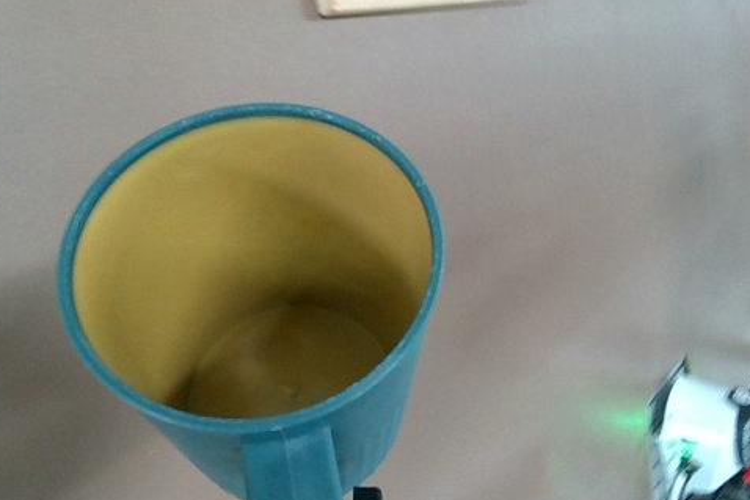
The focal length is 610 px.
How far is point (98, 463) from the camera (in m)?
0.372
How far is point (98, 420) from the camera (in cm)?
37.1
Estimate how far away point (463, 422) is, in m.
0.633
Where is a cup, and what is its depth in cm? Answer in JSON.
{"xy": [253, 257], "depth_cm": 18.7}
